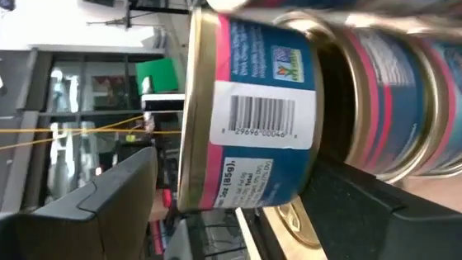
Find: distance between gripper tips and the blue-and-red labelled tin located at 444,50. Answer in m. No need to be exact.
About 0.10 m.
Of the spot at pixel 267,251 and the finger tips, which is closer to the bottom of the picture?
The spot at pixel 267,251.
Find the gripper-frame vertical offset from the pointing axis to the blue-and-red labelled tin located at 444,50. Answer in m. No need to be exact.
Up 0.04 m.
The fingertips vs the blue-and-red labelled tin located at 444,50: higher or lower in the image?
Lower.
